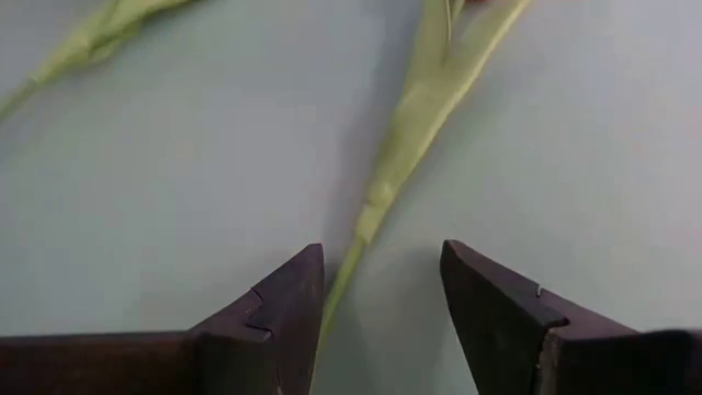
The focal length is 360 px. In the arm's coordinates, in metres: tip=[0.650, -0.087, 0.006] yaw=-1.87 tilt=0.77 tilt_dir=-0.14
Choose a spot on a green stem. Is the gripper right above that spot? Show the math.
Green stem: at (373, 209)
Where the gripper would land: (392, 258)
Offset right in the image ≈ -0.004 m
Offset up in the image ≈ 0.012 m
Image right, in the arm's axes = (cos(yaw), sin(yaw)) = (cos(-1.87), sin(-1.87)) = (-0.295, -0.956)
Image up, in the arm's axes = (-sin(yaw), cos(yaw)) = (0.956, -0.295)
Move = offset right × image right + offset up × image up = -0.004 × (-0.295, -0.956) + 0.012 × (0.956, -0.295) = (0.013, 0.000) m
New position = tip + move = (0.650, -0.087) + (0.013, 0.000) = (0.663, -0.087) m
Distance to move = √(0.013² + 0.000²) = 0.013 m
Lined up (within 0.02 m)? 0.013 < 0.02, so yes
